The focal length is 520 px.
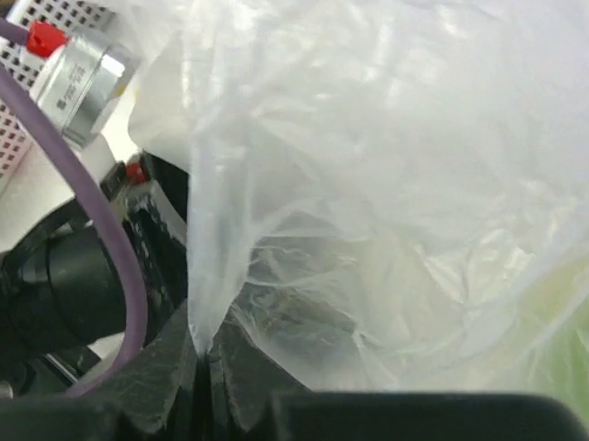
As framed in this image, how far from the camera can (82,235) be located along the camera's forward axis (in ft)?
0.72

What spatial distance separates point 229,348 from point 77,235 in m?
0.15

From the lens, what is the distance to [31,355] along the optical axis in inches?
8.94

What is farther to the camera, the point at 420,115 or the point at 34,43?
the point at 420,115

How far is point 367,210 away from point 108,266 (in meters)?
0.14

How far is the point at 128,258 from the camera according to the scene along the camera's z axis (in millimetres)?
171

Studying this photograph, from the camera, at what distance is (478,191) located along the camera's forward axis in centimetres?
29.8

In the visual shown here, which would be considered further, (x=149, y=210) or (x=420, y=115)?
(x=420, y=115)

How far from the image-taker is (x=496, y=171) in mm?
302

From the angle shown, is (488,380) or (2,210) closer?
(488,380)

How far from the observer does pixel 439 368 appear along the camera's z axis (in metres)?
0.28

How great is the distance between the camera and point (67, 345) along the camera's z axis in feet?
0.75

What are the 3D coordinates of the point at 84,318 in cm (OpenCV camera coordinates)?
(-9.4, 4.4, 22.0)

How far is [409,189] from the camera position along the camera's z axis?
29.4cm

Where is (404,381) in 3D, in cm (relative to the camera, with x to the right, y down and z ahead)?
(5.5, 8.3, 27.3)

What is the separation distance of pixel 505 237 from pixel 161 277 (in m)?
0.19

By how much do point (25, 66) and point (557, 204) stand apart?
409 mm
